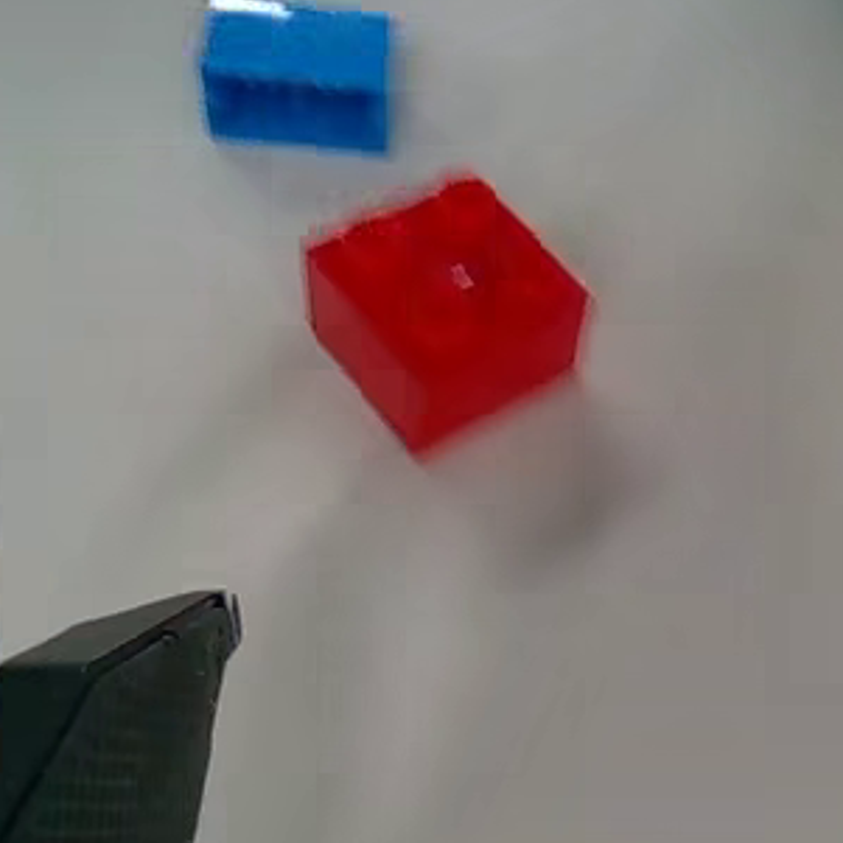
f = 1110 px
Which object, the blue block @ (298, 74) or the red block @ (443, 309), has more distance to the camera? Answer in a sentence. The blue block sits farther back.
Let's figure out how wide the blue block @ (298, 74) is. Tell me briefly. About 3.4 centimeters.
